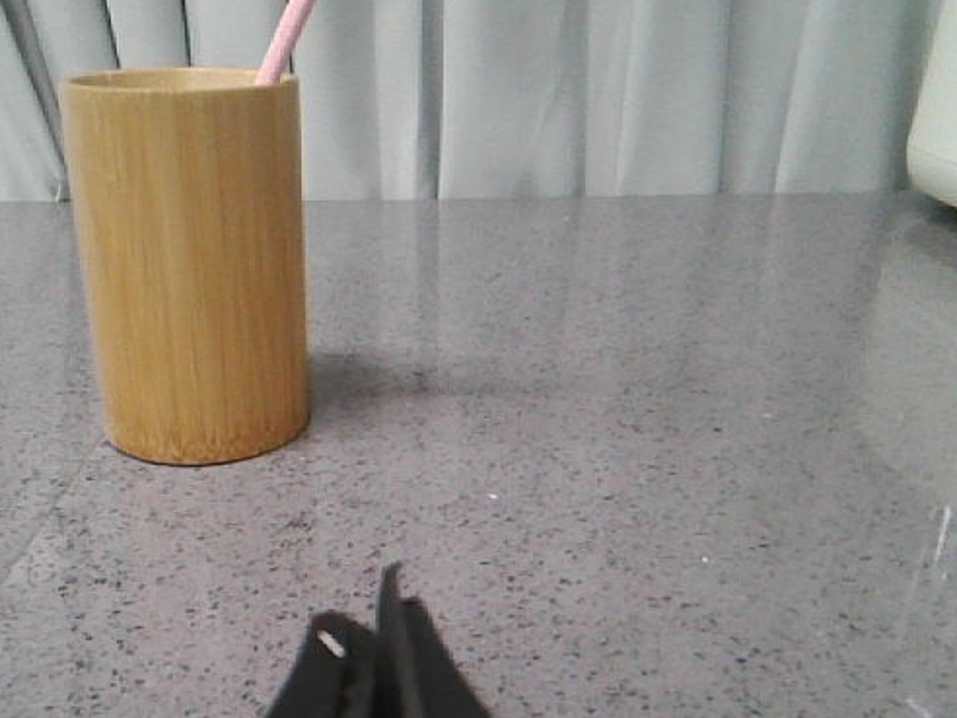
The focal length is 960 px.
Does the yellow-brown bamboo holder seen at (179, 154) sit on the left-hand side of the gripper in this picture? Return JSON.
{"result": true}
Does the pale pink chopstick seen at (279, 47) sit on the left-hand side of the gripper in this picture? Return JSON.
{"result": true}
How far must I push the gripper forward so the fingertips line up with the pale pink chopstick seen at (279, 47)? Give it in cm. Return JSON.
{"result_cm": 23.2}
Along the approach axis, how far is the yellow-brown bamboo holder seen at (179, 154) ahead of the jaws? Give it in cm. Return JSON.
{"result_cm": 21.2}
